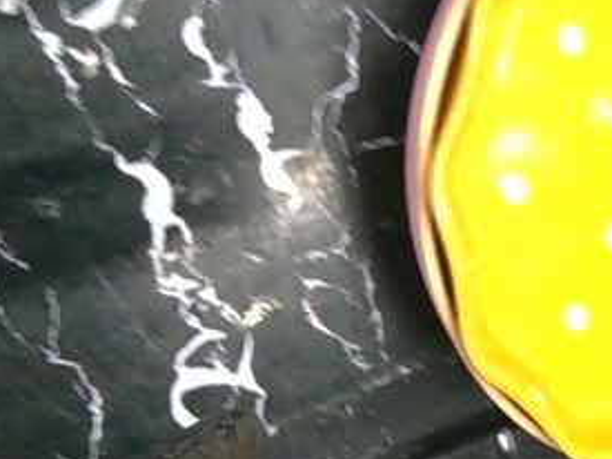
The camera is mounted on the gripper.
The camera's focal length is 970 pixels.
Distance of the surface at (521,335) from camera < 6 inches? no
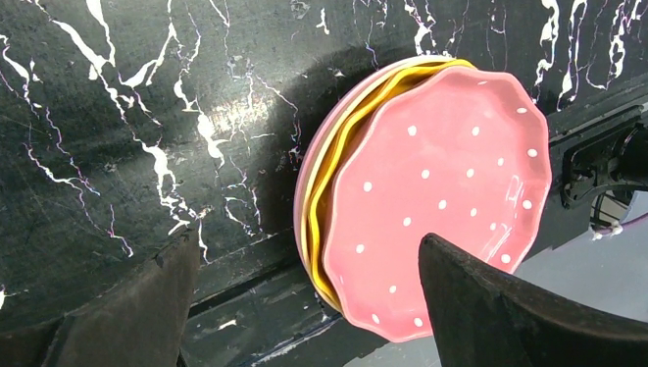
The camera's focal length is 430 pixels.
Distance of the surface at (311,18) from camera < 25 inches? yes
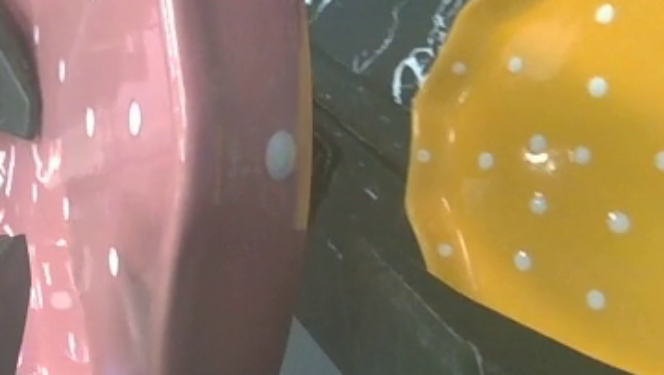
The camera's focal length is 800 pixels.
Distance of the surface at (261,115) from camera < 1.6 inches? no
